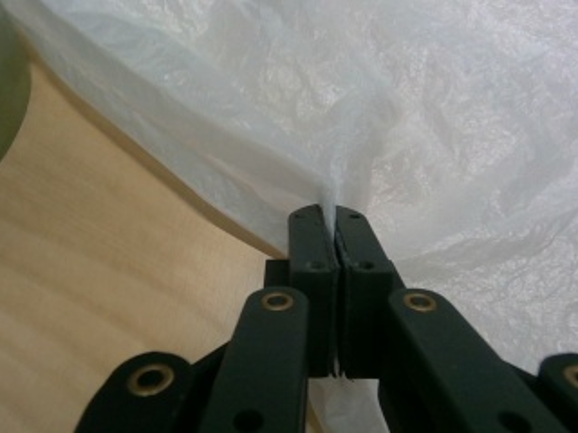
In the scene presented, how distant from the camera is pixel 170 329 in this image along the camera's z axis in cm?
10.5

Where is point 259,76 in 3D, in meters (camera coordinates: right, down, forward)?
(-0.011, -0.052, 0.147)

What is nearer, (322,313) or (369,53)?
(322,313)

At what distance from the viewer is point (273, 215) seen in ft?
0.359

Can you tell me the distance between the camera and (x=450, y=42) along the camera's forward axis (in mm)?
167

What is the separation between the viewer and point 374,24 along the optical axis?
0.169m

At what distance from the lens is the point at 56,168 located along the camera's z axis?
5.18 inches

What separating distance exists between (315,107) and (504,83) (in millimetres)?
81

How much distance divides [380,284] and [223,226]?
54 millimetres

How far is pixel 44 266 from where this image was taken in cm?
11.4

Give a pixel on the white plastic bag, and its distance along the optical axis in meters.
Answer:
(486, 136), 0.135 meters

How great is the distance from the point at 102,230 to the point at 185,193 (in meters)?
0.028

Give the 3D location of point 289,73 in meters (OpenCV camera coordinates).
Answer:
(0.000, -0.054, 0.147)

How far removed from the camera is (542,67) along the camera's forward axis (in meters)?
0.163

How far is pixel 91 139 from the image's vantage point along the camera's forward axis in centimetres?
13.8

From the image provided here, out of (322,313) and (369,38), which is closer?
(322,313)

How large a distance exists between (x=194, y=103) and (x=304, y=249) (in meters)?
0.071

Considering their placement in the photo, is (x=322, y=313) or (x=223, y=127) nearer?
(x=322, y=313)
